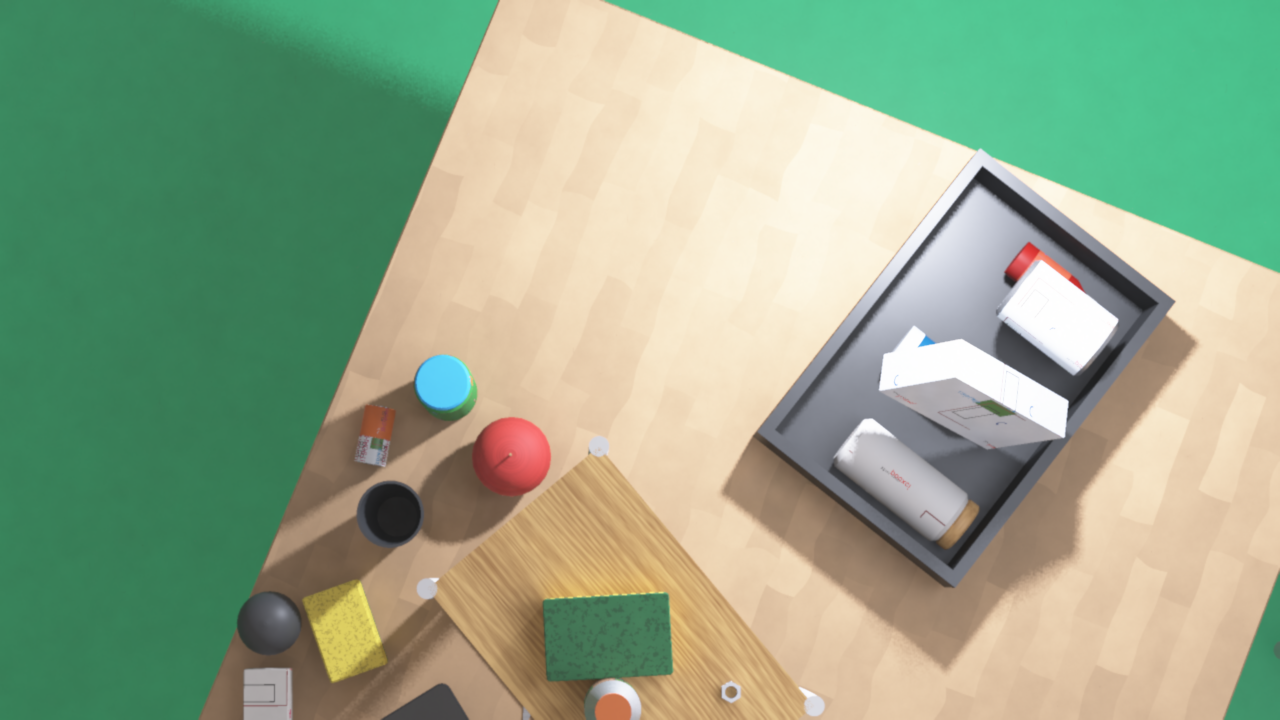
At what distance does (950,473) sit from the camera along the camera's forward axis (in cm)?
264.0

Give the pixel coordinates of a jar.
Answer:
[906, 484]

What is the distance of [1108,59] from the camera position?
357.8 cm

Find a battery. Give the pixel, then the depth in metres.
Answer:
(375, 435), 2.598 metres

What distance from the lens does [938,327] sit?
2.654 meters

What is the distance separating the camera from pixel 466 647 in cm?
261.4

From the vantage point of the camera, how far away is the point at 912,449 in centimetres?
264.2

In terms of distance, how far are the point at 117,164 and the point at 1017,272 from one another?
1469mm

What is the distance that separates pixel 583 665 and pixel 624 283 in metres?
0.639

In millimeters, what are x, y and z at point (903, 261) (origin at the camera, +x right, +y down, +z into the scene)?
(275, -103, 2586)

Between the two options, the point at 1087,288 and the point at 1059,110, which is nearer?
the point at 1087,288

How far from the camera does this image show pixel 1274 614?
3514mm

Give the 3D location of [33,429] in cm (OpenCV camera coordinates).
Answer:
(-85.5, 9.8, 349.1)

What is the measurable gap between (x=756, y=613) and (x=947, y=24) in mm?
1255

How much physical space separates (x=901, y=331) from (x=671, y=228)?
0.270 m

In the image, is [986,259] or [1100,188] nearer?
[986,259]

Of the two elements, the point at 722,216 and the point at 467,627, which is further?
the point at 722,216

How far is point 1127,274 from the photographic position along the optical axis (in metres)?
2.591

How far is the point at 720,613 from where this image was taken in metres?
2.157
